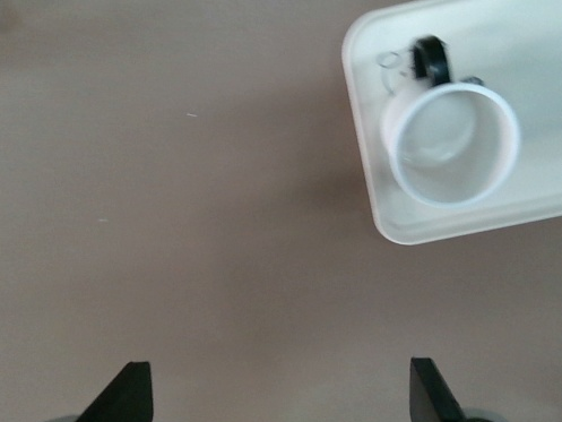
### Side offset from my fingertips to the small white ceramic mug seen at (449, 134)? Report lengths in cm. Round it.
It's 14cm to the right.

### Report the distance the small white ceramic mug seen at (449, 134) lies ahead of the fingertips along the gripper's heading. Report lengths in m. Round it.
About 0.25m along the axis.

